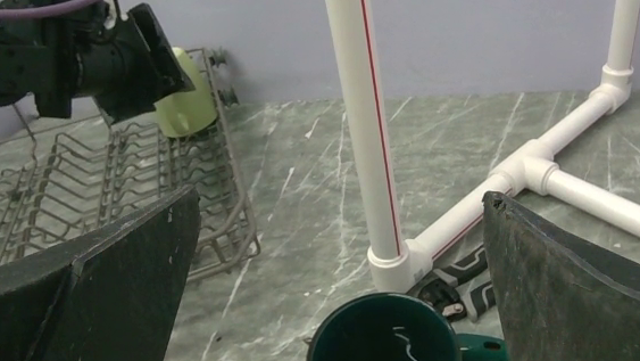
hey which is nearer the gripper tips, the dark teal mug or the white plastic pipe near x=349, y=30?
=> the white plastic pipe
